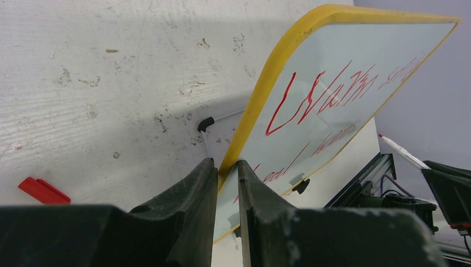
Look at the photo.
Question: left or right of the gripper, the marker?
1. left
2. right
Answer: 2

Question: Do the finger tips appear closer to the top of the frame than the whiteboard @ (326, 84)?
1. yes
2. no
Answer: 2

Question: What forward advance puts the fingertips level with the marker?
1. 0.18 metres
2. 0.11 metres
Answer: 2

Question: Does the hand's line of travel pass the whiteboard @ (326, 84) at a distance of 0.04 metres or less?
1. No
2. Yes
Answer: 1

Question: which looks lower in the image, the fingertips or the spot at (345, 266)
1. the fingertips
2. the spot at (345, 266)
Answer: 2

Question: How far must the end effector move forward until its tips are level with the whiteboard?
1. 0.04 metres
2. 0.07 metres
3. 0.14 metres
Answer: 1

